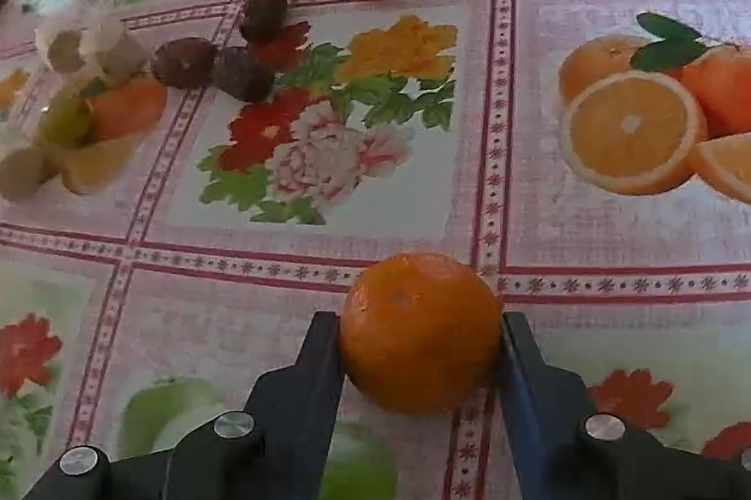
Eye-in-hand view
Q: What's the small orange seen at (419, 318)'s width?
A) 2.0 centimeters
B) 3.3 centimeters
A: B) 3.3 centimeters
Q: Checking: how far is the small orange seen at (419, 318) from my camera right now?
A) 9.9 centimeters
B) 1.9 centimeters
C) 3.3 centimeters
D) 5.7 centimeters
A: A) 9.9 centimeters
